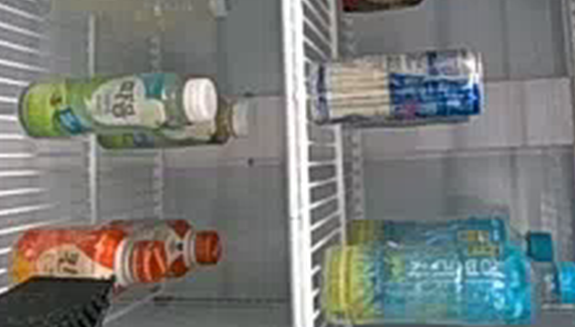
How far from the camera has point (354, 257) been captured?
0.469 meters

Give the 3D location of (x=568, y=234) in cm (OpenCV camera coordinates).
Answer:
(35.3, 8.9, 70.2)

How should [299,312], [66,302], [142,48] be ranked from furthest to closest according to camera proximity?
1. [142,48]
2. [299,312]
3. [66,302]

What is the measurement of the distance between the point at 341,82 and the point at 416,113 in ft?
0.206

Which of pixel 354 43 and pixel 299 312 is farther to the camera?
pixel 354 43

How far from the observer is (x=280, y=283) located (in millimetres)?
785

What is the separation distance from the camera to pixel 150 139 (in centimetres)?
65.3

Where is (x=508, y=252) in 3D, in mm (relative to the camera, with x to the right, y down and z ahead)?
(173, 69, 442)

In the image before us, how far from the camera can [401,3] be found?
59.8cm

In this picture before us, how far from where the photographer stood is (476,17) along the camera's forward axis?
71.9cm

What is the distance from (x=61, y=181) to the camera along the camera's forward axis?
682mm

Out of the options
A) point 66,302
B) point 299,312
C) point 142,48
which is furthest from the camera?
point 142,48

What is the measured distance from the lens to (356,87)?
1.409 ft

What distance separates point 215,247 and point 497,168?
1.207 feet

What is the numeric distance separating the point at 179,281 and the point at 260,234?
135mm

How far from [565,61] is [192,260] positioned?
517 millimetres

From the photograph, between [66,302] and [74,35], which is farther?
[74,35]

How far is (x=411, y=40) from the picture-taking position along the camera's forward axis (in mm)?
742

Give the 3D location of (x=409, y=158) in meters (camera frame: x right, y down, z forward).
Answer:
(0.162, -0.008, 0.748)

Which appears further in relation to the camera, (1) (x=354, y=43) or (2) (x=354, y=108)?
(1) (x=354, y=43)

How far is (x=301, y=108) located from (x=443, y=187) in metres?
0.383

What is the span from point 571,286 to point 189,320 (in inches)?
17.55

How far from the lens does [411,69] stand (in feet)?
1.378
